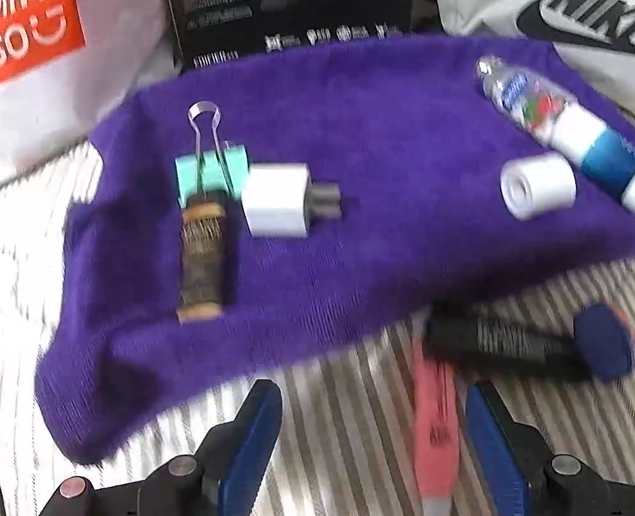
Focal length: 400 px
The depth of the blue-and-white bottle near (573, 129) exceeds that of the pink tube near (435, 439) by 0.073m.
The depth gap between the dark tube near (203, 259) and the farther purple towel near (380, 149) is 0.053m.
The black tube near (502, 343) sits 0.138m from the camera.
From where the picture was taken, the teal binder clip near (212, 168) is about 0.209m away.
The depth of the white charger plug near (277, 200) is 0.177m.
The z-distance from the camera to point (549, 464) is 0.065m.
